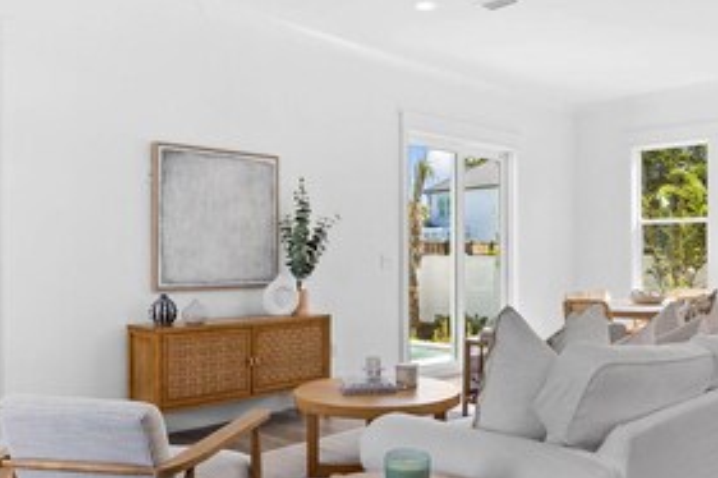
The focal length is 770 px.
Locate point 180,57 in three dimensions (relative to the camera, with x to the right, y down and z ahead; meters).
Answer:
(-1.11, -1.14, 4.94)

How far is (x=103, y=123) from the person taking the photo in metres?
4.59

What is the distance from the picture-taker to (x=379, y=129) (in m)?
6.18

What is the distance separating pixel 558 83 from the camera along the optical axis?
728 cm

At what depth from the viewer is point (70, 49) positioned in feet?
14.7

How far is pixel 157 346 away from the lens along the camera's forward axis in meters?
4.38

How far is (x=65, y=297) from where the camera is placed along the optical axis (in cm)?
441

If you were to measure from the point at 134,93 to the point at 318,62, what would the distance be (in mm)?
1524

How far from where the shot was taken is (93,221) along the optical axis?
4.53 meters

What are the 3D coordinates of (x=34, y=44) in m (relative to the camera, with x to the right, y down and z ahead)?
(-1.76, -1.06, 4.33)

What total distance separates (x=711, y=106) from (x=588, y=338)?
18.9 feet

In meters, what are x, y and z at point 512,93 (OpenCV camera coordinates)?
(1.52, -1.43, 7.49)

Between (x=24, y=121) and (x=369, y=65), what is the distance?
275cm

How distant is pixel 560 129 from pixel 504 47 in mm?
2260

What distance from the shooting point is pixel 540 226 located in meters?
7.82

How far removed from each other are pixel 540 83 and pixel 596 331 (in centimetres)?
527

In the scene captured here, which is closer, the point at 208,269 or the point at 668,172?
the point at 208,269

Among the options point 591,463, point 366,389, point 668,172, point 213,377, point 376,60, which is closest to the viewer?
point 591,463

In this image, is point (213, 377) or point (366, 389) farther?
point (213, 377)

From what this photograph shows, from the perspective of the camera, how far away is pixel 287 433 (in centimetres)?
484

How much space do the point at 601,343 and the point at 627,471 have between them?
1.37ft

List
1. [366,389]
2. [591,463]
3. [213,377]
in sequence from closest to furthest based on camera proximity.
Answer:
1. [591,463]
2. [366,389]
3. [213,377]

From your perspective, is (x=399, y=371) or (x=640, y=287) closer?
(x=399, y=371)
